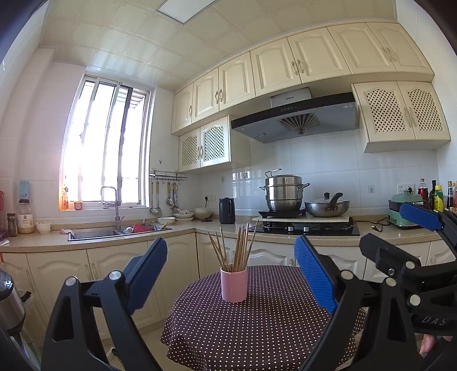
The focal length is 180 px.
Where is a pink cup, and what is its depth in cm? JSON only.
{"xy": [233, 284], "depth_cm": 46.0}
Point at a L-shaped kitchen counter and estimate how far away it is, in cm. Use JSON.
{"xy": [200, 227], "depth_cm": 141.2}
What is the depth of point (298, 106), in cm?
92.7
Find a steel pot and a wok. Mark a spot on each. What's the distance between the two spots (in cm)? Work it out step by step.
Steel pot: pixel (284, 193), depth ≈ 113.2 cm
Wok: pixel (327, 207), depth ≈ 90.1 cm
Difference in the image plane ≈ 21.5 cm
Depth difference = 113.2 − 90.1 = 23.1 cm
Straight-line distance = √(difference in the image plane² + depth difference²) = √(21.5² + 23.1²) = 31.6 cm
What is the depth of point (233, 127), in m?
1.236
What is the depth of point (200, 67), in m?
1.486
